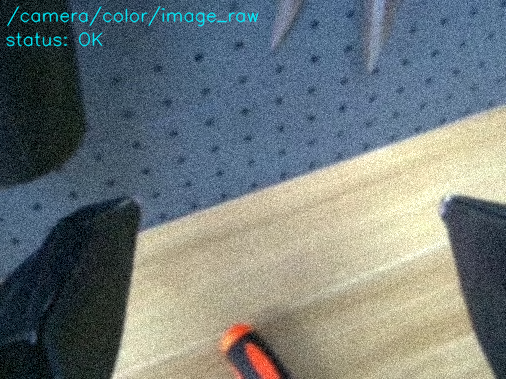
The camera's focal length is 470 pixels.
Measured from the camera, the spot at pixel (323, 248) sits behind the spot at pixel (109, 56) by 82 millimetres.
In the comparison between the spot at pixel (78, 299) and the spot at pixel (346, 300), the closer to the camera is the spot at pixel (78, 299).
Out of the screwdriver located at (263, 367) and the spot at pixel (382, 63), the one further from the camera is the spot at pixel (382, 63).
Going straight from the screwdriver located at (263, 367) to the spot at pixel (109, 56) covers 188 millimetres.
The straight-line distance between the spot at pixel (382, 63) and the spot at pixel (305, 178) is 105 millimetres.
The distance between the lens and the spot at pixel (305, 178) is 369 millimetres.
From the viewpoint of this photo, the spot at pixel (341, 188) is 359 millimetres away.
